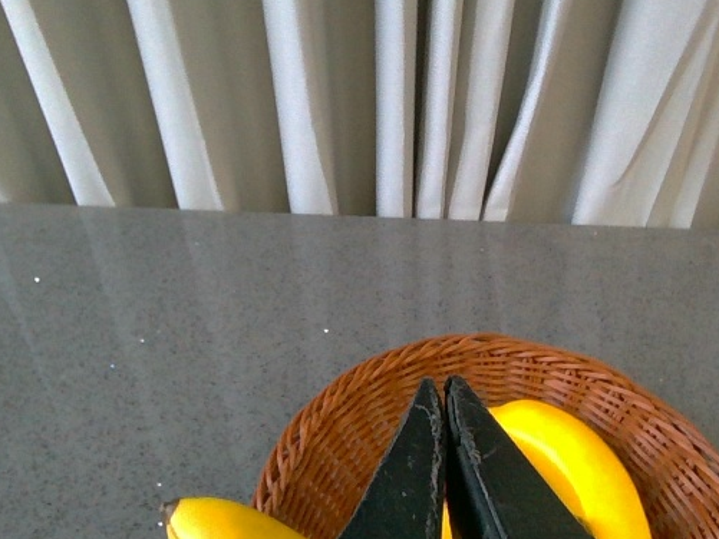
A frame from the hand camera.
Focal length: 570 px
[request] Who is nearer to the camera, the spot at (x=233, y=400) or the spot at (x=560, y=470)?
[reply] The spot at (x=560, y=470) is in front.
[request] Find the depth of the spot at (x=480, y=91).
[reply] Roughly 0.533 m from the viewpoint.
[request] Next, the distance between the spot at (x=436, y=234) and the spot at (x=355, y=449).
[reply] About 0.324 m apart.
